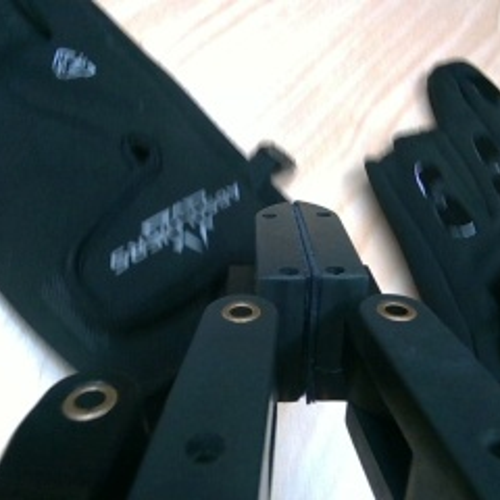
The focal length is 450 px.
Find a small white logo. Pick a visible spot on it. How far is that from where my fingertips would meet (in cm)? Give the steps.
Where the fingertips would meet: pixel (303, 258), depth ≈ 11.2 cm
Small white logo: pixel (178, 228), depth ≈ 13.8 cm
Ahead = object depth − fingertip depth = 13.8 − 11.2 = 2.6 cm
Right of the fingertips ≈ -3.6 cm
Down from the fingertips ≈ -0.9 cm
Total distance = √(ahead² + right² + down²) = √(2.6² + (-3.6)² + (-0.9)²) = 4.5 cm
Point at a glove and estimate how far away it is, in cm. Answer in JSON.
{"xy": [94, 192], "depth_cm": 13.9}
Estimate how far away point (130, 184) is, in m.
0.142
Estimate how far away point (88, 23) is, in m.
0.175
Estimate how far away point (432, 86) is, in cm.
20.2
